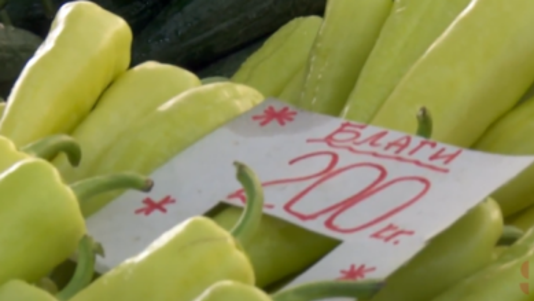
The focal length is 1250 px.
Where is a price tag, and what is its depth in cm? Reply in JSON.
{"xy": [313, 190], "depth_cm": 49.9}
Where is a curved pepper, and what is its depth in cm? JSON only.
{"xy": [419, 279], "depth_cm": 47.7}
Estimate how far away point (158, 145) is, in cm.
53.5
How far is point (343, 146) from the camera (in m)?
0.521
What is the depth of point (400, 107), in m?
0.555
